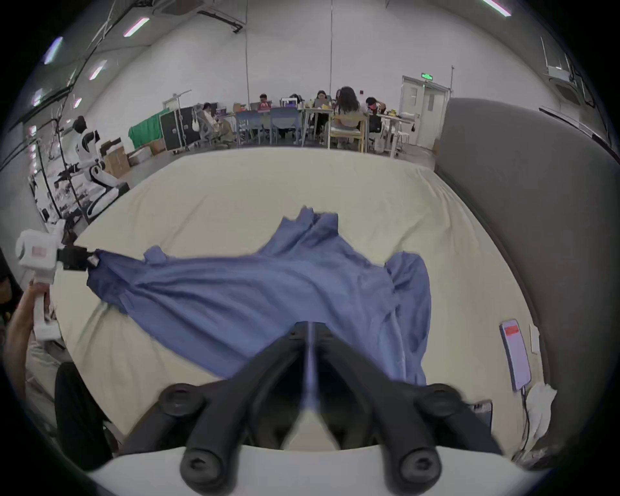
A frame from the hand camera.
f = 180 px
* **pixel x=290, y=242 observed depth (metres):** 0.406
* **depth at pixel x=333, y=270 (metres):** 0.345
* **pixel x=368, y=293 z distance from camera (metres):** 0.304
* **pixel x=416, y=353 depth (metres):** 0.230
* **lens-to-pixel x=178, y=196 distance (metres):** 0.631
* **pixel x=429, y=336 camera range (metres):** 0.256
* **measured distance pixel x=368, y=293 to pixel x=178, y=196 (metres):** 0.796
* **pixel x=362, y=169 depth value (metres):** 0.819
